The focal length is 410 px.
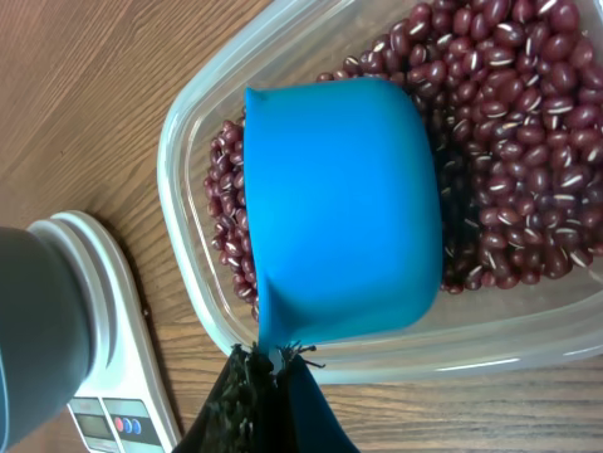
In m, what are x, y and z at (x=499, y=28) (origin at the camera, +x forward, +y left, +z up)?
(0.112, -0.053, 0.053)

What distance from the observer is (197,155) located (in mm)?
165

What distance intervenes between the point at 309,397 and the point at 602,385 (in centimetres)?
13.8

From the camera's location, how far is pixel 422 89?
126 mm

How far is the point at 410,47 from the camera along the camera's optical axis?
12.7 cm

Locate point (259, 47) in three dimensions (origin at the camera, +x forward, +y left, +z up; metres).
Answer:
(0.130, 0.014, 0.058)

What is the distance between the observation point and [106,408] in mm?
335

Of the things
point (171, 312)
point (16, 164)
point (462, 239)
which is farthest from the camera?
point (16, 164)

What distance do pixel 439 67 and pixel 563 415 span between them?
0.457 feet

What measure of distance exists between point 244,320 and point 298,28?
0.108 metres

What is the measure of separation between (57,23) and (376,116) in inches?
13.75

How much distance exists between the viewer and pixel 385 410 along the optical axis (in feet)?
0.676

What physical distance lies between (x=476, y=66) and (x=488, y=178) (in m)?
0.032

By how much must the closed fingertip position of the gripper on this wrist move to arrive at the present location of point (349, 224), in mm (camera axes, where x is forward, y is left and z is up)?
(9, -18, 35)

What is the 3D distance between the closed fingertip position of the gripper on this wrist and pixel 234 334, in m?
0.066

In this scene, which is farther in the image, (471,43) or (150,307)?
(150,307)

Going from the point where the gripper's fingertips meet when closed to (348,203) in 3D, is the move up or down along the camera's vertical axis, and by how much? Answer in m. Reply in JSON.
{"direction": "up", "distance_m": 0.040}

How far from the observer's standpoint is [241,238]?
15.6 cm

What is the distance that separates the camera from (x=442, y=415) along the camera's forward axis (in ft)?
0.620

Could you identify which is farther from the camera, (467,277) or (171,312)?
(171,312)

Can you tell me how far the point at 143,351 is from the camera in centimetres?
29.7

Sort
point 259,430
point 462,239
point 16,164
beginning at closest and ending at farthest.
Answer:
1. point 259,430
2. point 462,239
3. point 16,164

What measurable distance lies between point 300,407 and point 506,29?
0.108 m

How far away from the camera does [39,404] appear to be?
0.819 ft

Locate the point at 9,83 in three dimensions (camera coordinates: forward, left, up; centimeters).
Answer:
(40.5, 30.6, 15.0)

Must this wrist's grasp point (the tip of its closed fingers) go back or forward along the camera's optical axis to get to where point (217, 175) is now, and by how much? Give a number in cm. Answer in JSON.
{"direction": "forward", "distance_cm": 6.4}

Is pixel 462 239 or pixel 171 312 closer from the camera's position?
pixel 462 239
